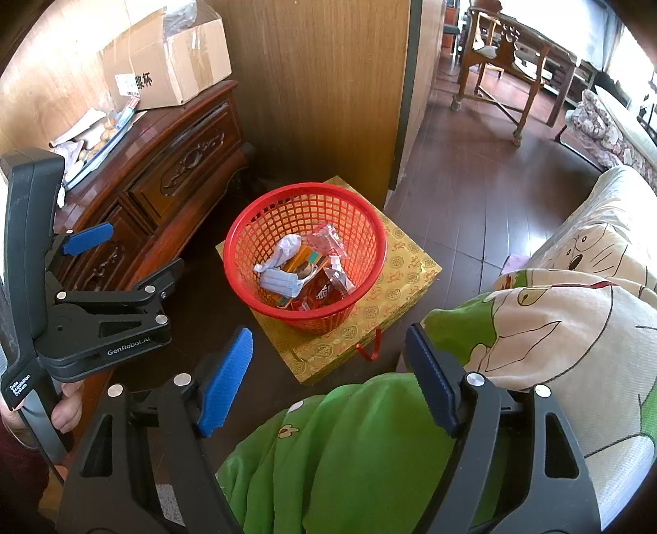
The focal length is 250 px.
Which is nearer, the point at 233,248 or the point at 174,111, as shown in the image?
the point at 233,248

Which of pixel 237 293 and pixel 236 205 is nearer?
pixel 237 293

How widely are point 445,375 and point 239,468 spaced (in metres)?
0.174

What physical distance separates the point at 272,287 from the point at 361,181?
1.482 ft

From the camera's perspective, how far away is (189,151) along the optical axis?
44.9 centimetres

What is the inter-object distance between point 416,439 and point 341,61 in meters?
0.593

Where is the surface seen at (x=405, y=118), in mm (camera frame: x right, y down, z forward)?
(167, -319, 479)

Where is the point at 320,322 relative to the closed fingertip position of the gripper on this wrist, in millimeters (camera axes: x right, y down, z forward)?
(-13, 45, 205)

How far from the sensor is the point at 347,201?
351 millimetres

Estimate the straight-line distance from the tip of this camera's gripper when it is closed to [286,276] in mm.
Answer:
249

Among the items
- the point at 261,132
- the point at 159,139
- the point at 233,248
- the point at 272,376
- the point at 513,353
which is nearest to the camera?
the point at 513,353

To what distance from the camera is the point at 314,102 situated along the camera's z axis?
523mm

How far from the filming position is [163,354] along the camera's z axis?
56.5 centimetres

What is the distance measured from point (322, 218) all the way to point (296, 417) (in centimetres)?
29.9

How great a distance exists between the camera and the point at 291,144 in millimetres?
666

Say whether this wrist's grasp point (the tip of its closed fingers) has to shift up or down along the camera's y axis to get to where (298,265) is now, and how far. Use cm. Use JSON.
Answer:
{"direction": "up", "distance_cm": 3.1}

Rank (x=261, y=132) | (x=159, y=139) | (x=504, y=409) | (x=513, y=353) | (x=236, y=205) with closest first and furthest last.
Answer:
(x=504, y=409) → (x=513, y=353) → (x=159, y=139) → (x=261, y=132) → (x=236, y=205)

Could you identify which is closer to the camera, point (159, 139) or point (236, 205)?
point (159, 139)

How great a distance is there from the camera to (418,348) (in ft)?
0.310

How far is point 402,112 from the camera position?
467 millimetres

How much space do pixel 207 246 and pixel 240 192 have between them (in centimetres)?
21.0

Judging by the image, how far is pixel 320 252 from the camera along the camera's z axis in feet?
1.287

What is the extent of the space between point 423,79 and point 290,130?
43.1 cm

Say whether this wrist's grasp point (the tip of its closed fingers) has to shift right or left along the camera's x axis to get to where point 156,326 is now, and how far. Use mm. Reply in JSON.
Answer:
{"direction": "left", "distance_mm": 90}

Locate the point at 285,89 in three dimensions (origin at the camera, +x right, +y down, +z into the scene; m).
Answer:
(-0.111, -0.425, 0.513)

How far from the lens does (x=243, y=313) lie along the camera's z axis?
0.621 meters

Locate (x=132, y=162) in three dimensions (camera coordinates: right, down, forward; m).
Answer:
(-0.361, -0.181, 0.330)
